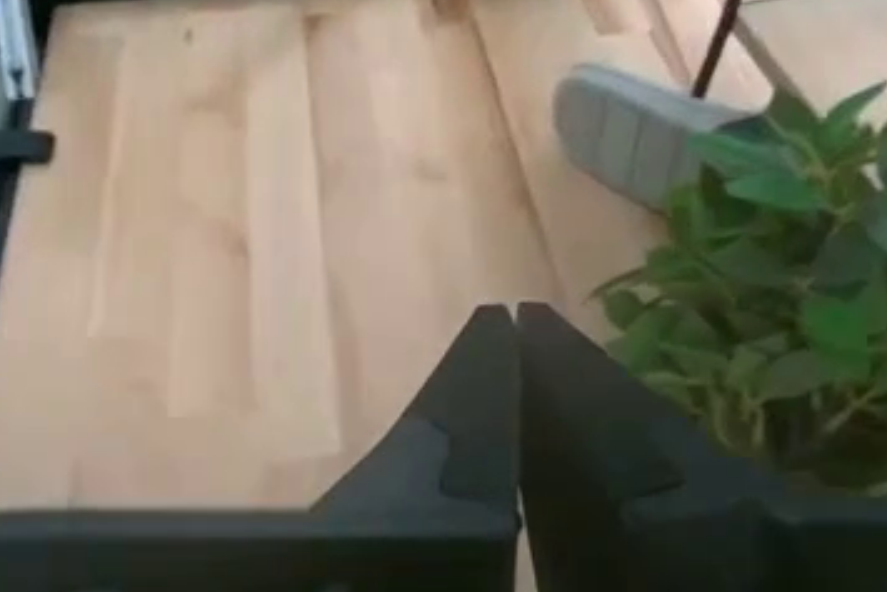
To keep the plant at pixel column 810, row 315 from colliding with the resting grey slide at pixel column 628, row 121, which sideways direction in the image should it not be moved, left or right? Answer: left
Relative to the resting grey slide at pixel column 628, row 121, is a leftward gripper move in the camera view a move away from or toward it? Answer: away from
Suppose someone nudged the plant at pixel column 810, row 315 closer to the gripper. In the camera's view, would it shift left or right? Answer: left
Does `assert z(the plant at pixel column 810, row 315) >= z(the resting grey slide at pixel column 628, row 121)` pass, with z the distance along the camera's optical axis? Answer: no
